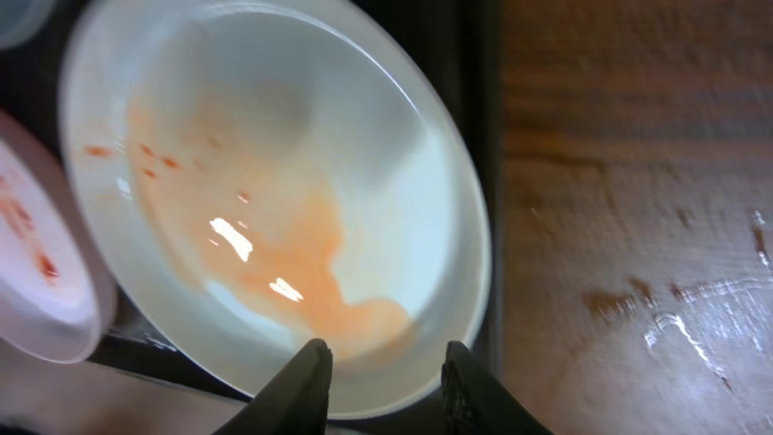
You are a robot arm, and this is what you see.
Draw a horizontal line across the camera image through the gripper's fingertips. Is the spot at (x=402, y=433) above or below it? below
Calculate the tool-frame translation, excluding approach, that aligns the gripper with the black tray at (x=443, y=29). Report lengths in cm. 1.9 cm right and 7.3 cm up
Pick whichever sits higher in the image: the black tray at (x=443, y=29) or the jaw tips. the black tray at (x=443, y=29)
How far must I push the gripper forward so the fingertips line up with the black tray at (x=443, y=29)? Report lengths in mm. around 62 mm
